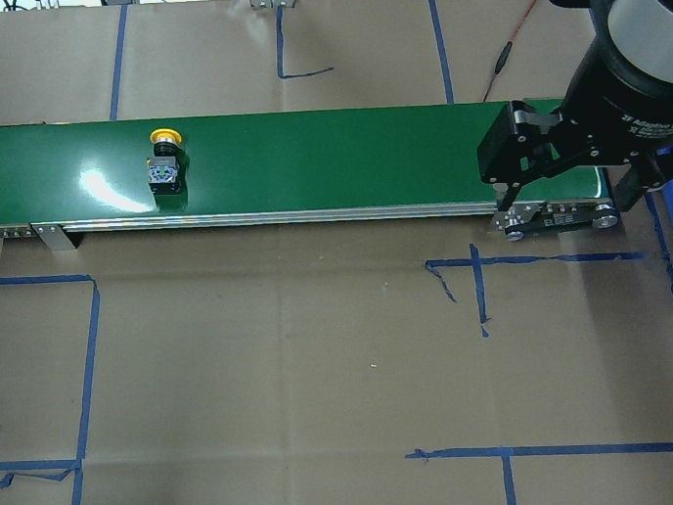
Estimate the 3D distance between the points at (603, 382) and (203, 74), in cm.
69.1
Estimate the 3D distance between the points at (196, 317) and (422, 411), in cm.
29.9
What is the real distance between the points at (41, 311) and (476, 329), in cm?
54.9
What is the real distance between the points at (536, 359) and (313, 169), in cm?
35.7
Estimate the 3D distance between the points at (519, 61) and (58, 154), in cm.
67.1
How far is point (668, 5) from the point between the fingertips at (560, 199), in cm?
21.8
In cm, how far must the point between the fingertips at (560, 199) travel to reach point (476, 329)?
32.7
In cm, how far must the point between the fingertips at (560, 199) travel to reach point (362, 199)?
32.9
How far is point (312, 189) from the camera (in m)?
0.855
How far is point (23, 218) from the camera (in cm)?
86.1
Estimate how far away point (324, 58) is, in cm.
102.9
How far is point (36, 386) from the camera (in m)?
0.839
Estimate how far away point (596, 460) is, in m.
0.768
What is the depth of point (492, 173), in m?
0.482
